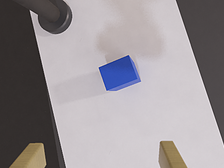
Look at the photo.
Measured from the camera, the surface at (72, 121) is 41.8 centimeters away.
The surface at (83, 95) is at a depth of 41.4 centimeters.
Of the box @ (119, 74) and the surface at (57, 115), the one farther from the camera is the surface at (57, 115).
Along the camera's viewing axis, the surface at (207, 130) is 33.5 centimeters out.
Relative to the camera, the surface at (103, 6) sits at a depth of 41.1 centimeters.
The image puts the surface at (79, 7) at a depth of 42.9 centimeters.
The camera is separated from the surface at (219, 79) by 33.4 centimeters.
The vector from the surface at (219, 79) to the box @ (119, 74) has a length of 21.9 centimeters.
